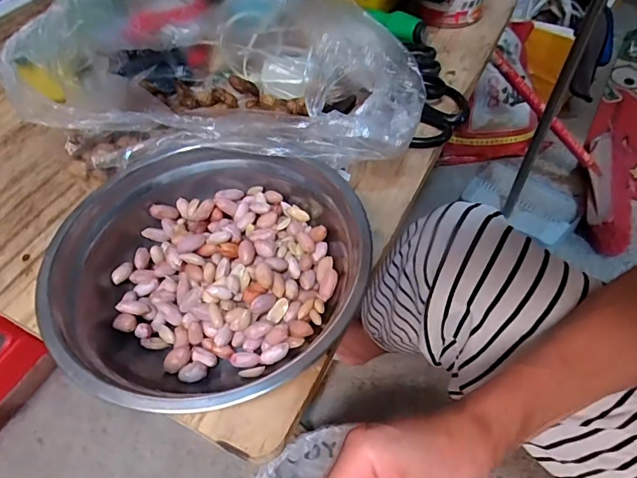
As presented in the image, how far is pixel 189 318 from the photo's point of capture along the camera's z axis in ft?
0.961

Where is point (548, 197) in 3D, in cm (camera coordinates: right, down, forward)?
(56.9, -10.2, 107.5)

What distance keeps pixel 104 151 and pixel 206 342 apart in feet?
0.608

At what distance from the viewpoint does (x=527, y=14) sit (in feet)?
4.425

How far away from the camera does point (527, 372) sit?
27.0 cm

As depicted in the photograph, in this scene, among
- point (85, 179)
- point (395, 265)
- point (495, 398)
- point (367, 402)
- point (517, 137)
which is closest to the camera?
point (495, 398)

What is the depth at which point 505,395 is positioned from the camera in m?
0.262

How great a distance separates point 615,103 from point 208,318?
157.2 centimetres

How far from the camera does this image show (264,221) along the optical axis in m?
0.325

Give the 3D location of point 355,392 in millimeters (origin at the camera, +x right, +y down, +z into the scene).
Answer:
(68, 286, 811)

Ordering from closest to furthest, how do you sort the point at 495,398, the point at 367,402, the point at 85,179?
the point at 495,398, the point at 85,179, the point at 367,402

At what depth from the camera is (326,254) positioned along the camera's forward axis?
318 millimetres

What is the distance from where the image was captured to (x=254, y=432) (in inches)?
10.33

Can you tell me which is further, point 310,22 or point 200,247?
point 310,22

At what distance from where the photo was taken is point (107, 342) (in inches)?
10.99

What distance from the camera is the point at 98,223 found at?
1.017 ft

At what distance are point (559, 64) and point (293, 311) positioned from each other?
1244 millimetres

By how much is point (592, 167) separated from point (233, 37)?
0.953 m

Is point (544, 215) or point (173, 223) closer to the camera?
point (173, 223)

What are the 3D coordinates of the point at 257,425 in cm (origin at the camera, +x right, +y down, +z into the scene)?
(-3.8, 11.4, 26.5)

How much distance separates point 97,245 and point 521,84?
87.4 centimetres

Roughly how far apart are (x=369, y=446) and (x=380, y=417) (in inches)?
23.71

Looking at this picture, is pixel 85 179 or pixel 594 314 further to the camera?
pixel 85 179
